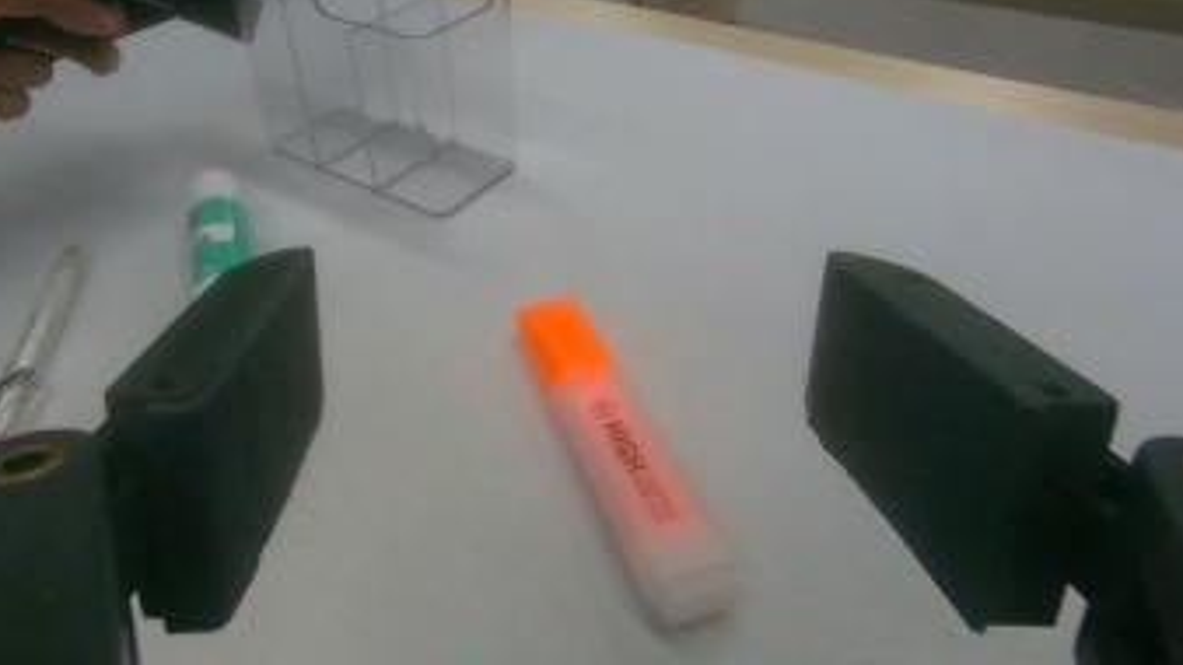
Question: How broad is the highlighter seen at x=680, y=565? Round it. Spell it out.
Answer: two centimetres

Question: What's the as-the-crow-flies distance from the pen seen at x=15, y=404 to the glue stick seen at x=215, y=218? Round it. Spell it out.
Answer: ten centimetres

